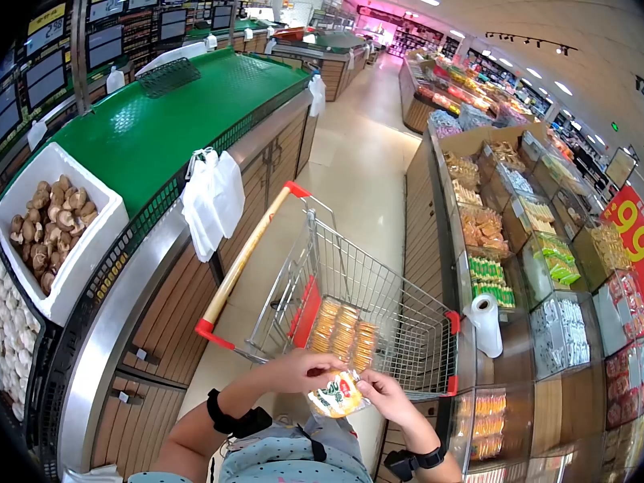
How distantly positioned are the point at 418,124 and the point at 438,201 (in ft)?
9.22

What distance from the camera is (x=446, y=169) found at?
1.41m

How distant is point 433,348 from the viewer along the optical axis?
934 mm

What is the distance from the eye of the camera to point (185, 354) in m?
0.91

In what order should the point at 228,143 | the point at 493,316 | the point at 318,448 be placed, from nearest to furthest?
the point at 318,448 < the point at 493,316 < the point at 228,143

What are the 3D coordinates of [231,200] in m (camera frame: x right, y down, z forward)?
(-0.348, -0.156, 0.894)

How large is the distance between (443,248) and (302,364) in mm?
1128

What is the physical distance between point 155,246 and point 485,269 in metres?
1.26

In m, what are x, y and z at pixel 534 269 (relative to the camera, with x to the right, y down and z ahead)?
(0.864, 0.125, 0.729)

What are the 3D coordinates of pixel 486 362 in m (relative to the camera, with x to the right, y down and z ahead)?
(0.704, 0.538, 0.803)

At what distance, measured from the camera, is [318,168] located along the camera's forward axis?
241.0 cm

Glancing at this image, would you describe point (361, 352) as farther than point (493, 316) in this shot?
Yes

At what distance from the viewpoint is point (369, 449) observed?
100.6cm

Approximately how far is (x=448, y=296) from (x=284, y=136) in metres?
1.24

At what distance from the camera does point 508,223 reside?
3.556ft

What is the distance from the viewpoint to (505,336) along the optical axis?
3.152ft

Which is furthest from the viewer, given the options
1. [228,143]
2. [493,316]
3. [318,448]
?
[228,143]

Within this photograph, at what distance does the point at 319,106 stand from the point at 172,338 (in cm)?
182.0

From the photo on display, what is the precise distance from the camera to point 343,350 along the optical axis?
35.61 inches

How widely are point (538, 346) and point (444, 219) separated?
0.91m

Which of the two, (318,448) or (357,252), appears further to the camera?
(357,252)

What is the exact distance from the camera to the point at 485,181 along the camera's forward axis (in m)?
1.36
